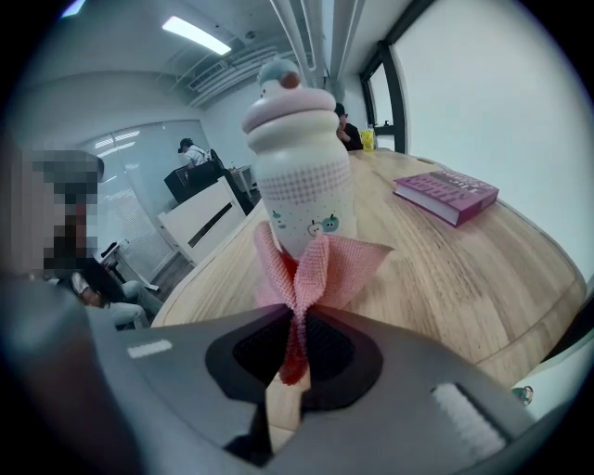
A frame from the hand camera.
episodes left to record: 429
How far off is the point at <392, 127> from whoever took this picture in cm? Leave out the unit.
109.4
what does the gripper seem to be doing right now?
It seems to be gripping a pink cloth, maybe to move it or wipe with it.
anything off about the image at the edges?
Yes, the corners go dark and the view is strongly warped, like a fisheye lens.
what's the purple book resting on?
It's lying on the light wooden table.
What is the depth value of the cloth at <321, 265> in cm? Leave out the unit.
10.3
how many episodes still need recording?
429 episodes
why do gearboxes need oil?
Oil cuts friction and wear between the gear teeth and helps carry heat away.
